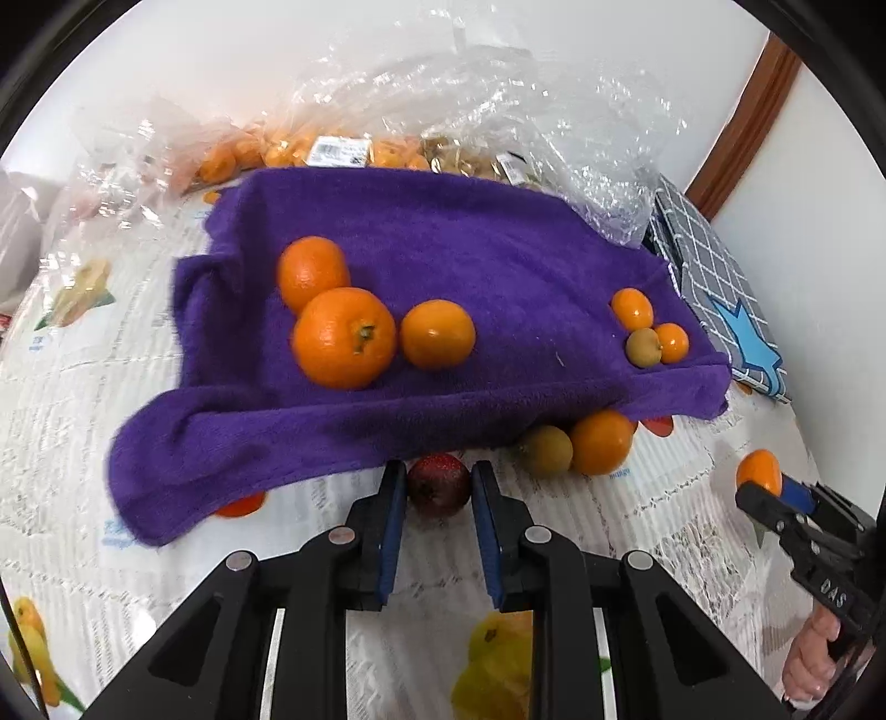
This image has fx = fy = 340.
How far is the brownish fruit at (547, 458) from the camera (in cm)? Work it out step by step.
Actual size ≈ 2.2 cm
Opposite edges: (540, 426), (552, 477)
Apparent size = √((552 − 540)² + (477 − 426)²) = 52 px
Distance from the camera = focal length × actual size / apparent size = 340 × 2.2 / 52 = 14.4 cm
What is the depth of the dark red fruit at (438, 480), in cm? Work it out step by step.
Actual size ≈ 2.3 cm
Opposite edges: (437, 453), (440, 517)
Apparent size = √((440 − 437)² + (517 − 453)²) = 64 px
Distance from the camera = focal length × actual size / apparent size = 340 × 2.3 / 64 = 12.2 cm
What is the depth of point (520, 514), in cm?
8.8
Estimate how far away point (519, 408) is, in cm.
12.8
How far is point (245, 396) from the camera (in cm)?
11.7
